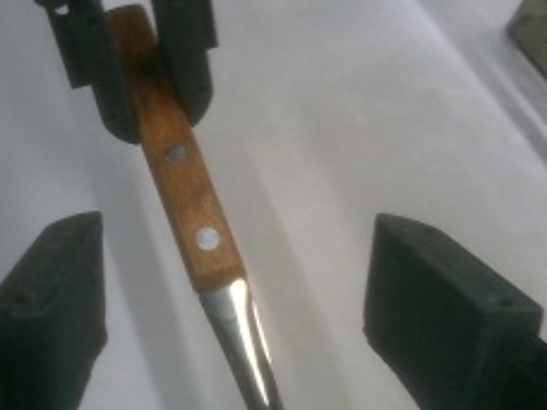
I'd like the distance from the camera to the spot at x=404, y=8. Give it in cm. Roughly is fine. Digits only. 25
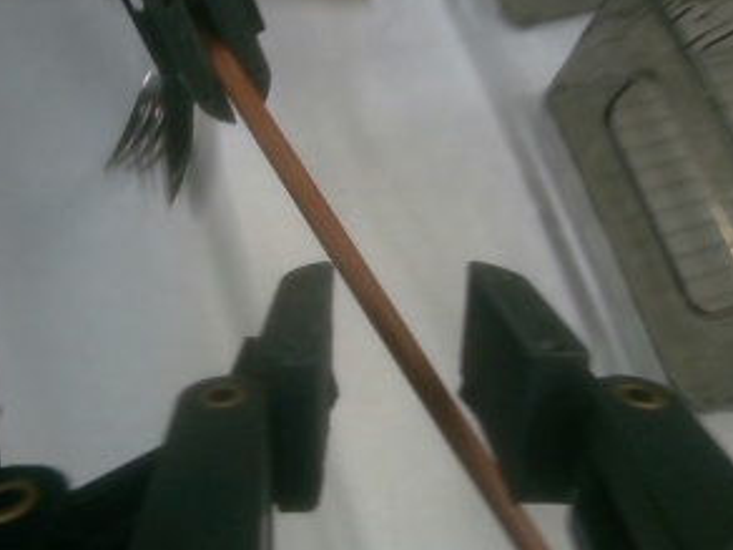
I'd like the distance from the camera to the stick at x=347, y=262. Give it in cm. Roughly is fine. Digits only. 13
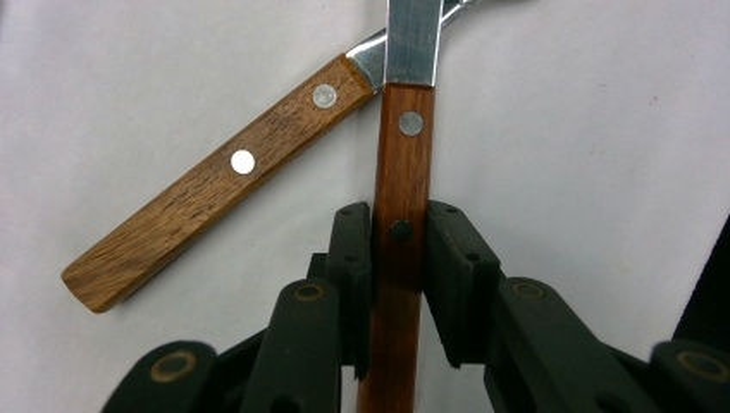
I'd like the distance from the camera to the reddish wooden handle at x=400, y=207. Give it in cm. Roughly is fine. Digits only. 9
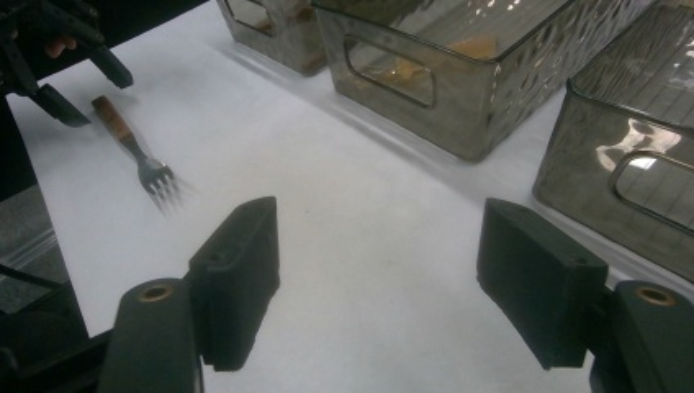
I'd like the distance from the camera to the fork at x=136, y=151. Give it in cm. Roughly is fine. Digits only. 31
